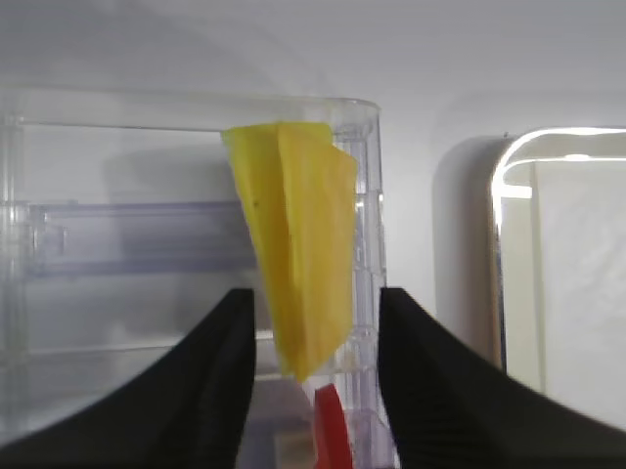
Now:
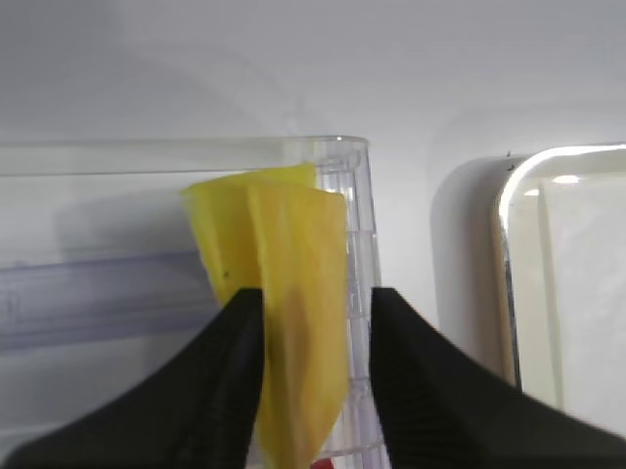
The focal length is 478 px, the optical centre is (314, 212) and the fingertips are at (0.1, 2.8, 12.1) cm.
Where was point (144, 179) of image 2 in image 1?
[183, 135]
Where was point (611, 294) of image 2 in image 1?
[595, 268]
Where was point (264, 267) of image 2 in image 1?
[288, 201]
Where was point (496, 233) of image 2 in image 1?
[490, 204]
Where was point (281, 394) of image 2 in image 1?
[297, 308]
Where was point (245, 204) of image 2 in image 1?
[276, 147]
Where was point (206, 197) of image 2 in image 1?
[243, 140]
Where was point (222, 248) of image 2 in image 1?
[253, 181]
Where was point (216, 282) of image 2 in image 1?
[248, 209]
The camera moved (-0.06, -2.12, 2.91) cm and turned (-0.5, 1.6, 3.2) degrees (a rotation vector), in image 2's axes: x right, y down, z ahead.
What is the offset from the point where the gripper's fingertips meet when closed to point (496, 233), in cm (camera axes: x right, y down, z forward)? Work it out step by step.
Same point in image 1: (490, 204)
Lens distortion: small
With the camera's turn undone = (490, 204) rotated by (0.5, -1.6, -3.2) degrees = (474, 191)
Shift in y = 191 - 233 = -42 px
Pixels from centre = 191 - 212 = -21 px
Depth = (focal length * move down - pixels from centre * move ahead) / shift = (478 * (-2.12) - (-21) * 2.91) / (-42) = (-1013.36 - (-61.11)) / (-42) = -952.25 / (-42) = 22.7 cm
Right of the camera = (x - centre x) * depth / focal length = (496 - 314) * 22.7 / 478 = 8.6 cm
Down from the camera = (y - centre y) * depth / focal length = (233 - 212) * 22.7 / 478 = 1.0 cm
Offset = (right, down, depth) - fingertips = (8.6, 1.0, 22.7) - (0.1, 2.8, 12.1) = (8.5, -1.8, 10.6) cm
Would the fingertips close on that exact spot? no
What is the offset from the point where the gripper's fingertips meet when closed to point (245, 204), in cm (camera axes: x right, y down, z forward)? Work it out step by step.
Same point in image 1: (276, 147)
Lens distortion: small
With the camera's turn undone = (276, 147) rotated by (0.5, -1.6, -3.2) degrees = (259, 145)
Shift in y = 145 - 204 = -59 px
Pixels from centre = 145 - 212 = -67 px
Depth = (focal length * move down - pixels from centre * move ahead) / shift = (478 * (-2.12) - (-67) * 2.91) / (-59) = (-1013.36 - (-194.97)) / (-59) = -818.39 / (-59) = 13.9 cm
Right of the camera = (x - centre x) * depth / focal length = (245 - 314) * 13.9 / 478 = -2.0 cm
Down from the camera = (y - centre y) * depth / focal length = (204 - 212) * 13.9 / 478 = -0.2 cm
Offset = (right, down, depth) - fingertips = (-2.0, -0.2, 13.9) - (0.1, 2.8, 12.1) = (-2.1, -3.0, 1.8) cm
Would the fingertips close on that exact spot? no
